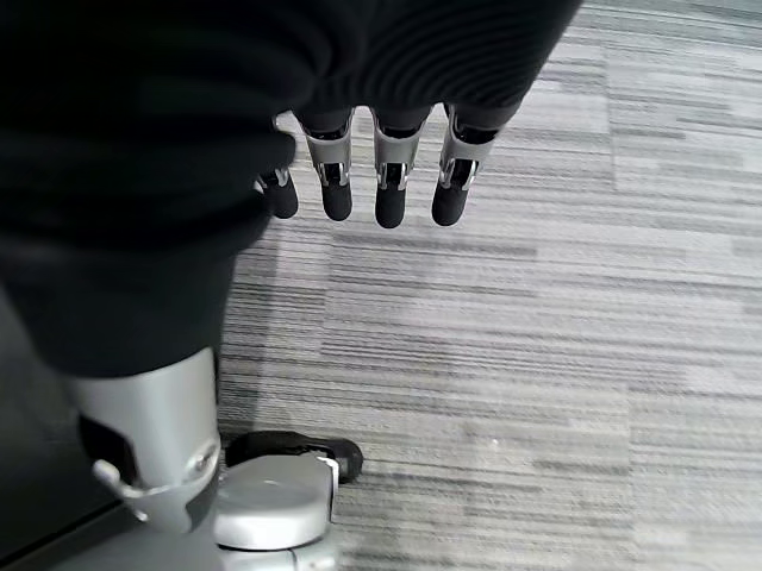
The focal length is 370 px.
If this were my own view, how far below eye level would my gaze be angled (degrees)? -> 76
